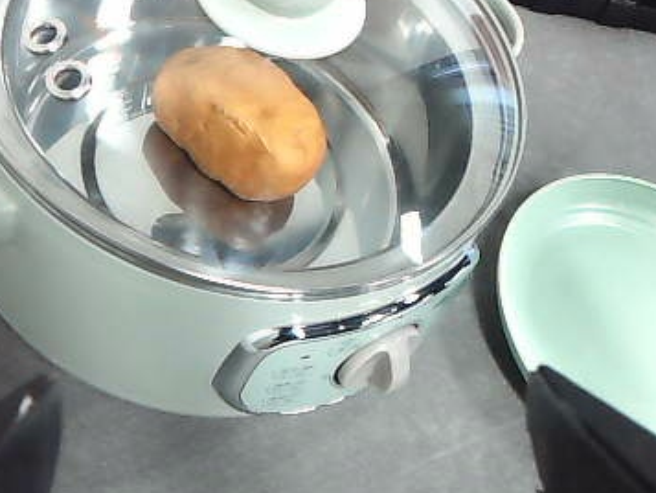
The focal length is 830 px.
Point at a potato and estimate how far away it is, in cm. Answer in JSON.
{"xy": [228, 105], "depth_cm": 38.3}
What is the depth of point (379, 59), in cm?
45.0
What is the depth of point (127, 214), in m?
0.409
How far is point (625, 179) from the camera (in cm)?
53.2
